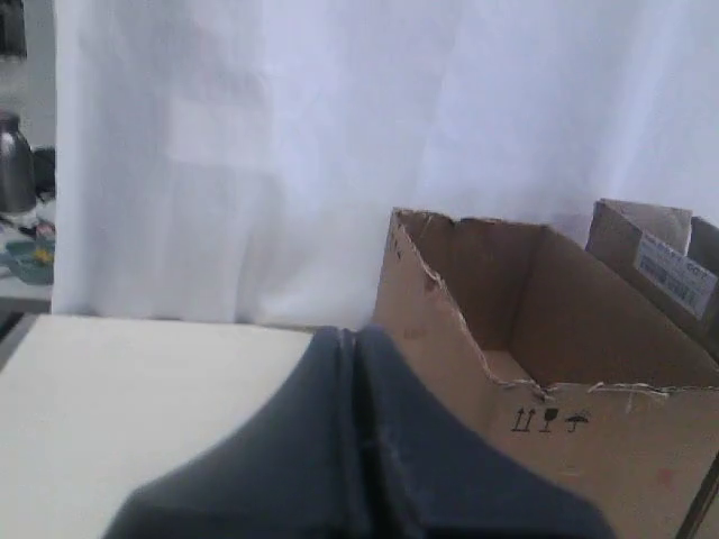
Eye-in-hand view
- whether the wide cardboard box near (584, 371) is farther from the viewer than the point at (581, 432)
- Yes.
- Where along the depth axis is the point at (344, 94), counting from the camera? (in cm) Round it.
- Around 67 centimeters.
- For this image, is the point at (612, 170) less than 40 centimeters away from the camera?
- No.
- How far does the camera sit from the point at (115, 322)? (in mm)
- Around 739 millimeters.
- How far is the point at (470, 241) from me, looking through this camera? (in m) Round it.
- Around 0.73 meters.
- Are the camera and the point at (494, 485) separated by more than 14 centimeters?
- No.
